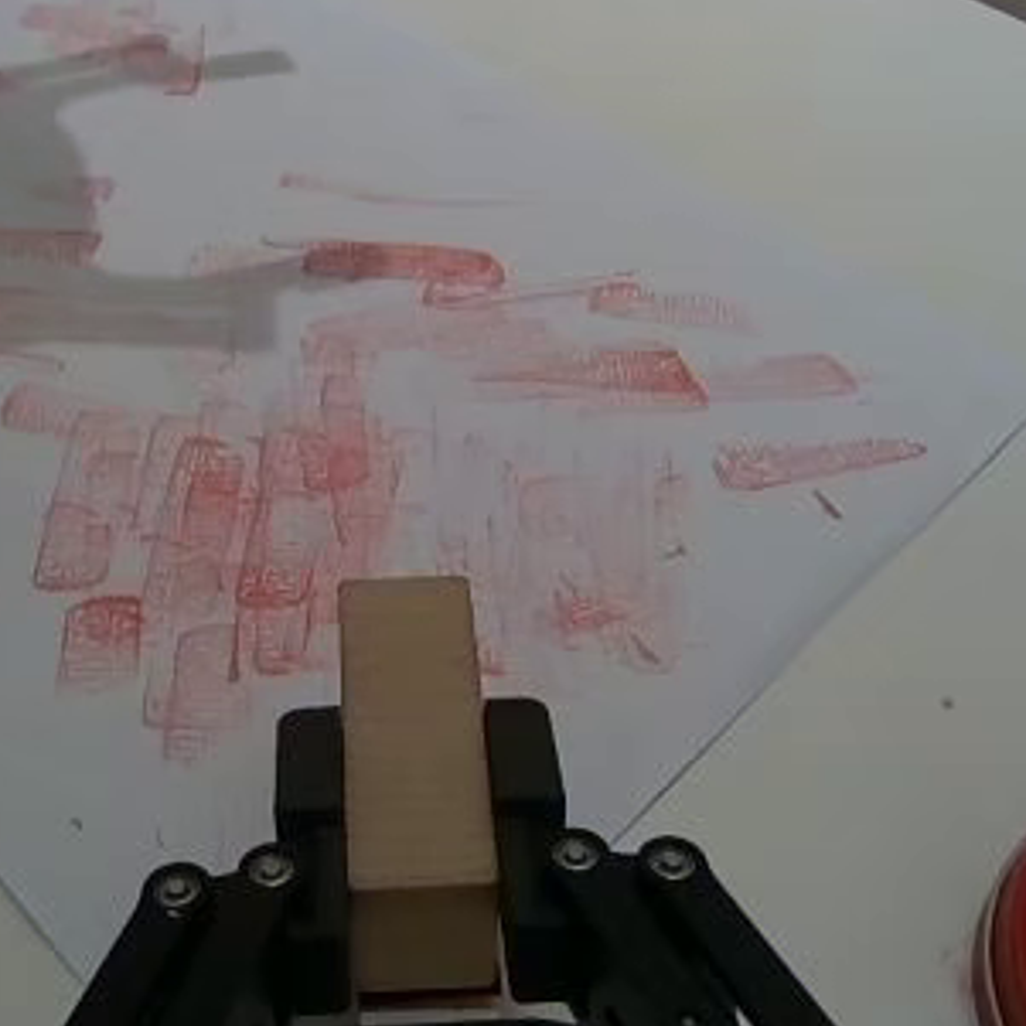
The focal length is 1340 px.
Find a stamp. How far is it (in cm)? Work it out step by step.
Location: (407, 686)
Edges: (341, 795), (487, 789)
Size in pixels = √((487 − 341)² + (795 − 789)²) = 146 px
Real size ≈ 1.7 cm
Distance = focal length × real size / size in pixels = 1340 × 1.7 / 146 = 15.6 cm
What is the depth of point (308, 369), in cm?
25.4
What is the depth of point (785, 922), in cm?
18.0
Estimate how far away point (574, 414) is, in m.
0.25
